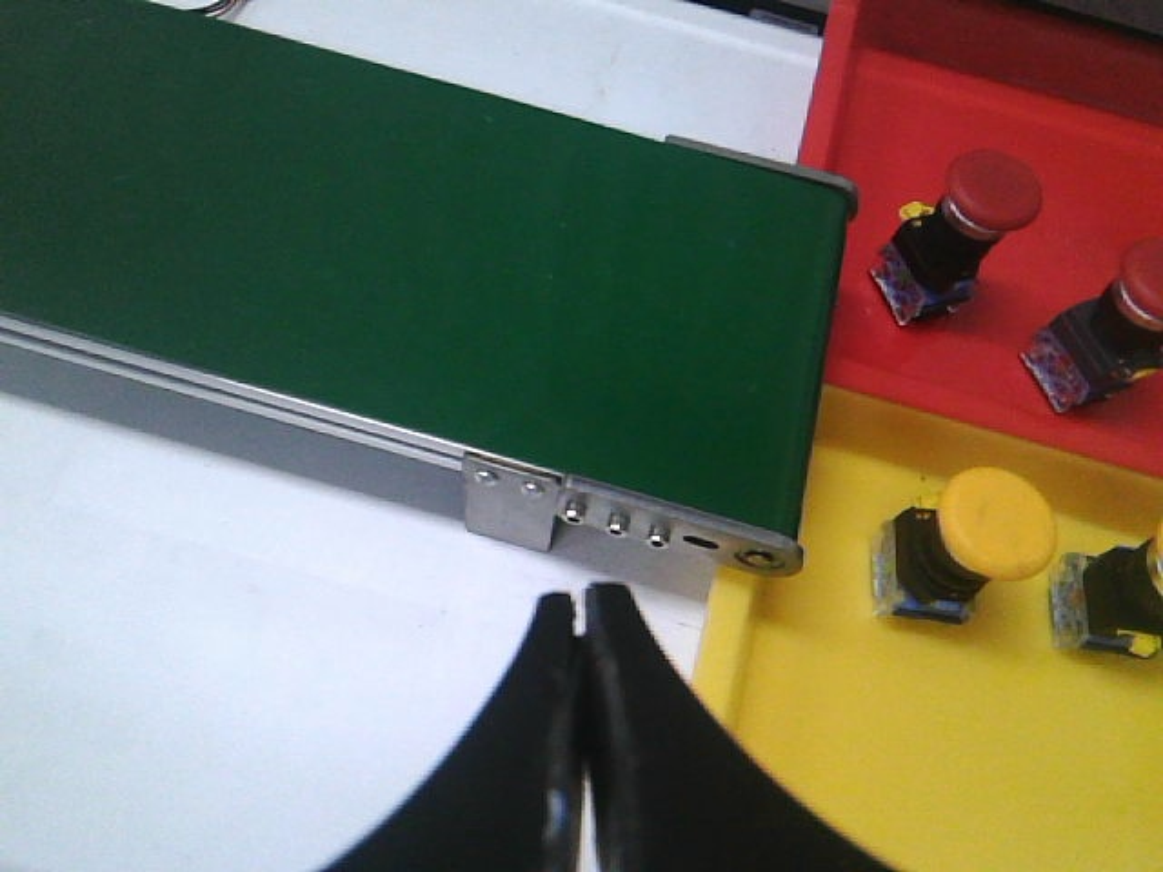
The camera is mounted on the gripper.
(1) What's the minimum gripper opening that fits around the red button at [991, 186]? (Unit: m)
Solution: 0.036 meters.
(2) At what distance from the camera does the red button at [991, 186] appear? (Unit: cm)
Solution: 34.5 centimeters.
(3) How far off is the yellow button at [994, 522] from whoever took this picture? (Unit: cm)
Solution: 28.5 centimeters.
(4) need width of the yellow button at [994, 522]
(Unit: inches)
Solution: 1.4 inches.
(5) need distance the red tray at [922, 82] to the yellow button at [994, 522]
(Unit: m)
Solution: 0.290 meters.
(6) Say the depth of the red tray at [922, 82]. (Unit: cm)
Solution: 47.8 centimeters.
